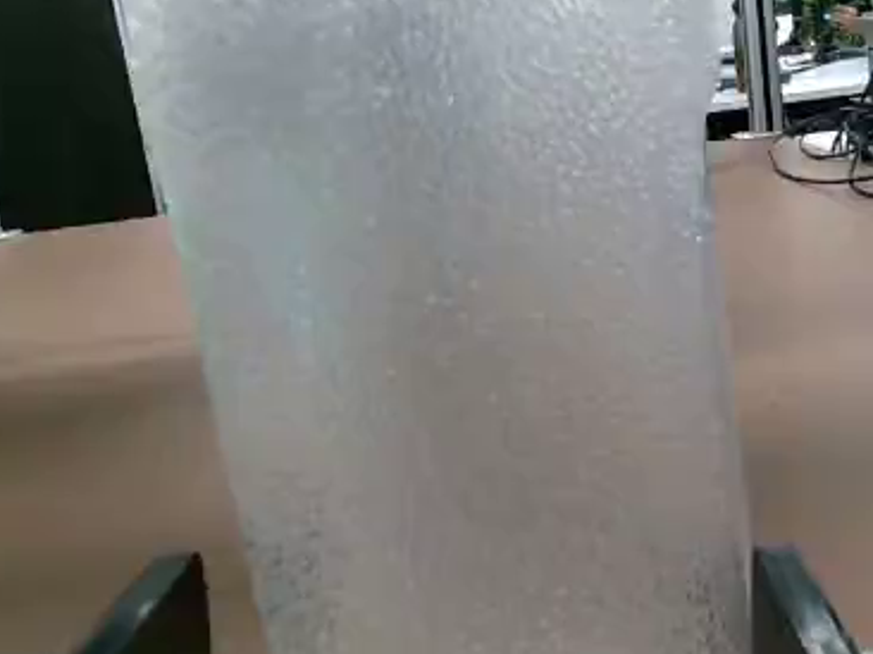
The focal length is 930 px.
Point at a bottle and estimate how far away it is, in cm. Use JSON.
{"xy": [425, 63], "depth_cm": 11.4}
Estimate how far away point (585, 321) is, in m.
0.124
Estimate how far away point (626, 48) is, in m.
0.122
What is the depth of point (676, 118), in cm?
12.8
